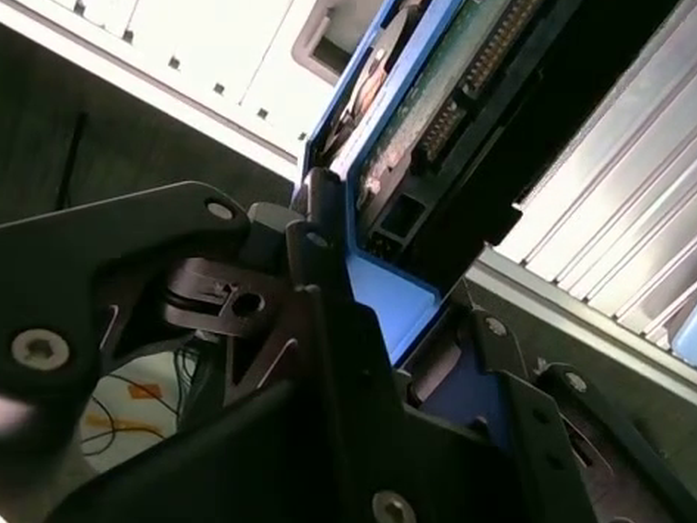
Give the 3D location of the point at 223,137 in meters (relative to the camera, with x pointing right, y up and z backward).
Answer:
(-0.106, 0.104, -0.493)

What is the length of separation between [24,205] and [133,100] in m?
0.415

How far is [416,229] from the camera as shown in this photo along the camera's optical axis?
0.423 feet

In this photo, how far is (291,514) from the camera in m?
0.067

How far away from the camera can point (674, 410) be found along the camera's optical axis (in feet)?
5.761

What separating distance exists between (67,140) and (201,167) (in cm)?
31.5

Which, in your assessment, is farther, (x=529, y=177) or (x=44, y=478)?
(x=529, y=177)

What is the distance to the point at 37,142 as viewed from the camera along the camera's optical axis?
4.402 ft

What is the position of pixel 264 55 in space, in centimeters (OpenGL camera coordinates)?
(-6.7, 16.4, -46.5)

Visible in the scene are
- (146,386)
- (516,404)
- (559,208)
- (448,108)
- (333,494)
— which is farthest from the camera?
(146,386)

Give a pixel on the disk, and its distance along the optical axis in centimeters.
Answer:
(451,68), 12.2 centimeters

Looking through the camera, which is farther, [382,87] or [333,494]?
[382,87]

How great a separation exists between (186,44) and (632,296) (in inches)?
18.54

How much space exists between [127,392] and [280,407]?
63.59 inches

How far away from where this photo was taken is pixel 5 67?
4.127ft

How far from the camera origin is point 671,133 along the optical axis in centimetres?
49.6

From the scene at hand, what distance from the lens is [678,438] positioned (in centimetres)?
181.9

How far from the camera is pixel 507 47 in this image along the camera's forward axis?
112 millimetres
